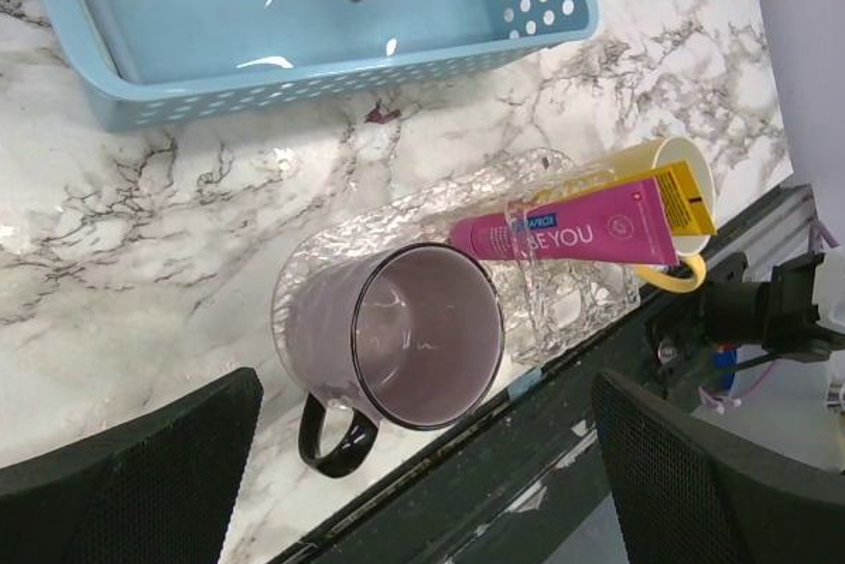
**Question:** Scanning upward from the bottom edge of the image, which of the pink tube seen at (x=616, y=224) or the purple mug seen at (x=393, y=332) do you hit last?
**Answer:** the pink tube

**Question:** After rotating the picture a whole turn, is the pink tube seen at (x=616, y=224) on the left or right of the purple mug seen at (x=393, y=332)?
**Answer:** right

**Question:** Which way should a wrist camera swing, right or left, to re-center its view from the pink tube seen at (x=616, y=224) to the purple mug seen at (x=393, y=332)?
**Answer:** left

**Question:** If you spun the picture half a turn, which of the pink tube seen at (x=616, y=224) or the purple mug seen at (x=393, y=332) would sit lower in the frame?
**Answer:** the pink tube

